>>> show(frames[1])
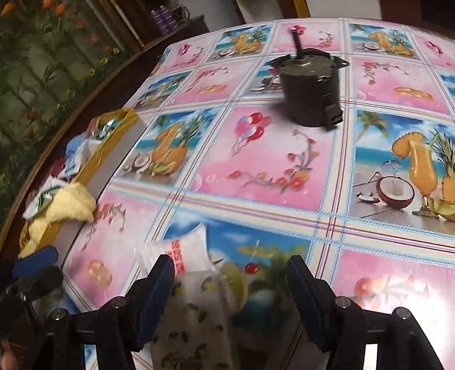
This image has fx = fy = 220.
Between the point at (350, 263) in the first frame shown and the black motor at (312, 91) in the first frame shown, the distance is 13.8 centimetres.
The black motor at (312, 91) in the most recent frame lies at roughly 16.7 centimetres from the camera.
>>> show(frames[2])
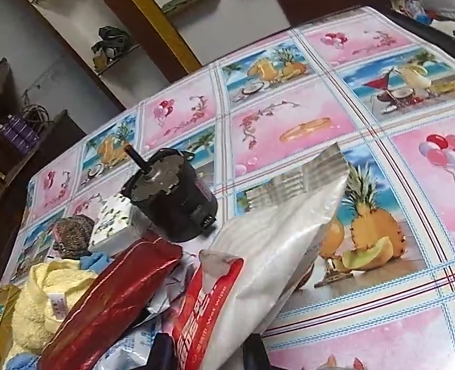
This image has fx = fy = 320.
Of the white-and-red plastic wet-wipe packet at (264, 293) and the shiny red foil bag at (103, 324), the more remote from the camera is the shiny red foil bag.
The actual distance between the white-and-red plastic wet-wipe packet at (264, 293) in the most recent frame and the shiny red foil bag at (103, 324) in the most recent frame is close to 13.7 centimetres.
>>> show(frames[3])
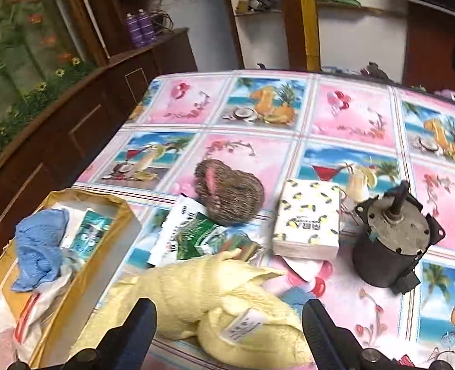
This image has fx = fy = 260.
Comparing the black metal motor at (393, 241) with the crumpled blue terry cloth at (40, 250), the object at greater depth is the crumpled blue terry cloth.
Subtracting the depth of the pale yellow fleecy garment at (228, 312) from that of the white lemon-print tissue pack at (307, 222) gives 4.6 centimetres.
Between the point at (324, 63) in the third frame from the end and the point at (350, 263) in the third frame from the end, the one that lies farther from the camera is the point at (324, 63) in the third frame from the end.
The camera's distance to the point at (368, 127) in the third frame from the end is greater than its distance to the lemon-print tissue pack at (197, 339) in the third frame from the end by 7.4 centimetres.
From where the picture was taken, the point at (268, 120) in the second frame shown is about 34.9 centimetres away.
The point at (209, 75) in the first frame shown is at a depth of 36.5 centimetres.
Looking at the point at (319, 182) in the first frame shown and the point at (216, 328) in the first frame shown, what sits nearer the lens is the point at (216, 328) in the first frame shown.
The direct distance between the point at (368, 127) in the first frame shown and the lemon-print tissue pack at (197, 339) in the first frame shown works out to 22.0 centimetres.
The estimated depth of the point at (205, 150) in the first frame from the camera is 23.7 centimetres.
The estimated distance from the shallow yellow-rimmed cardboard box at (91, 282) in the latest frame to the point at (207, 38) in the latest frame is 162.1 centimetres.
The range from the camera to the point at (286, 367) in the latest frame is 14.3 centimetres.
